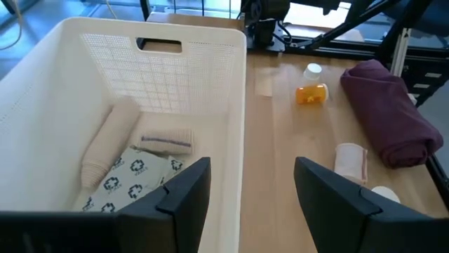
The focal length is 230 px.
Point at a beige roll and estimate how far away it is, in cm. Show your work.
Pixel: (105, 150)
Edge pixels: (82, 186), (134, 102)
Span in the image = sqrt((134 - 82)**2 + (186 - 102)**2) = 99 px
Physical span ~ 20.1 cm
Depth = focal length * physical span / span in the image = 230 * 20.1 / 99 = 46.7 cm
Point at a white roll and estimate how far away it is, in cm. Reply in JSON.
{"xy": [349, 167], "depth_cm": 43.8}
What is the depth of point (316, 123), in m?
0.553
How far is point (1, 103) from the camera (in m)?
0.285
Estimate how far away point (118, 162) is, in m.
0.417
